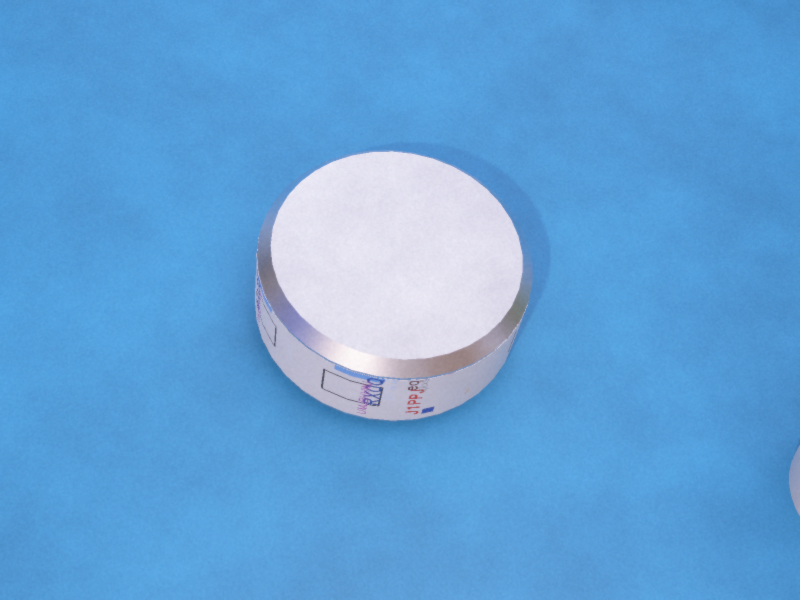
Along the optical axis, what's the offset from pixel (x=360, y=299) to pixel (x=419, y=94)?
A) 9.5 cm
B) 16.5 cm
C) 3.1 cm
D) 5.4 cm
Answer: A
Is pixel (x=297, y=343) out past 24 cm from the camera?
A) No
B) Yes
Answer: B
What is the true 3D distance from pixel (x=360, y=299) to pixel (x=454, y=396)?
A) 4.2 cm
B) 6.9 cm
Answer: A
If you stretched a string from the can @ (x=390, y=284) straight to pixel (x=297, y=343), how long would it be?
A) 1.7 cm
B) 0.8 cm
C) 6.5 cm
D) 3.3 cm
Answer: D
